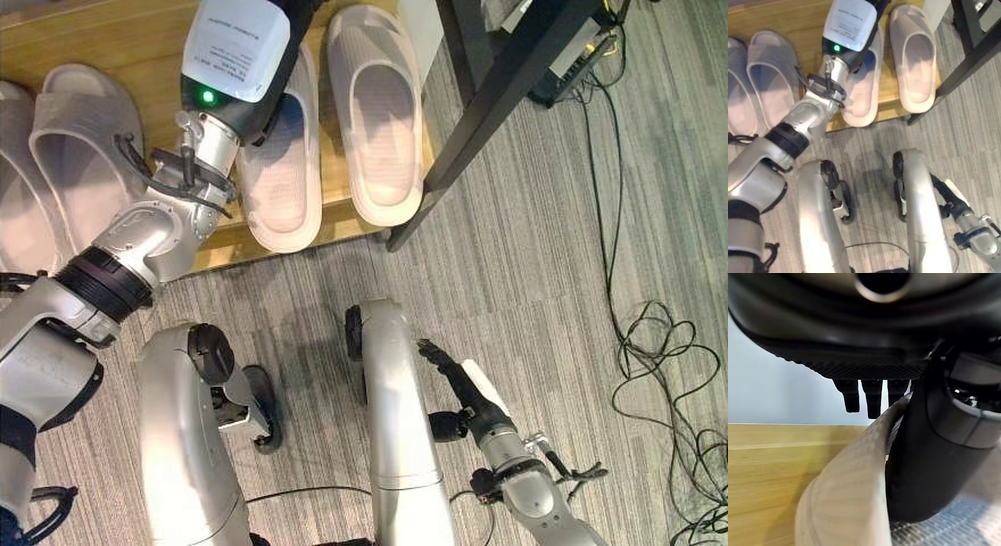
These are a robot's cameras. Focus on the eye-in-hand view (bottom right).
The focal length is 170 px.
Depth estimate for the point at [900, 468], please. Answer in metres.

About 0.077 m

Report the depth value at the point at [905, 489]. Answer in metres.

About 0.078 m

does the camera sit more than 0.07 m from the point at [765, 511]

Yep

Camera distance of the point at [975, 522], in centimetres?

About 9.7 cm

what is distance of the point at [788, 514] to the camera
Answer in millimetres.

About 161 mm

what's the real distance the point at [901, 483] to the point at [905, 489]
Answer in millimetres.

About 3 mm

